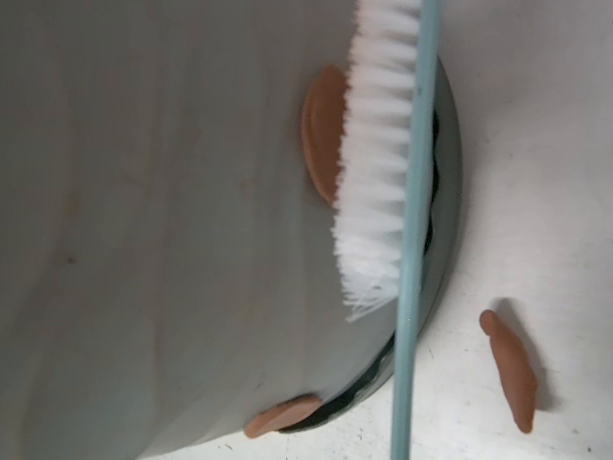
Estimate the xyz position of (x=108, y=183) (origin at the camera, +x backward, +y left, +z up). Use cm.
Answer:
(-8.5, 3.4, 0.7)

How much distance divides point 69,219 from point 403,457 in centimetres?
7.6

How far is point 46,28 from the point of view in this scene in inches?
3.13

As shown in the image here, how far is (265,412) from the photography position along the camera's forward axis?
139 millimetres

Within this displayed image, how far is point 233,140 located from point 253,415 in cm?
8.3

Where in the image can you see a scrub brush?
(418,168)

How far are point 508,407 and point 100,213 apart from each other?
0.138 meters

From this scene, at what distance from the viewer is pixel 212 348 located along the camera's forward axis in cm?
10.6

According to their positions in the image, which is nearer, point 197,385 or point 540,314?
point 197,385

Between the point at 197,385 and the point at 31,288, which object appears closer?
the point at 31,288

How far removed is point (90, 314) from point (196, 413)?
1.74 inches

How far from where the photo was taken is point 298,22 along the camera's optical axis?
115mm

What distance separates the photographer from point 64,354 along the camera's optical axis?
0.281ft

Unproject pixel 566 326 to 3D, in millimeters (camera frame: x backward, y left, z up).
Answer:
(-128, -88, -30)

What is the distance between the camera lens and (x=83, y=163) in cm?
8.2

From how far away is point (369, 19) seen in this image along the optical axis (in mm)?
100

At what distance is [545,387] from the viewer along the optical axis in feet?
0.426
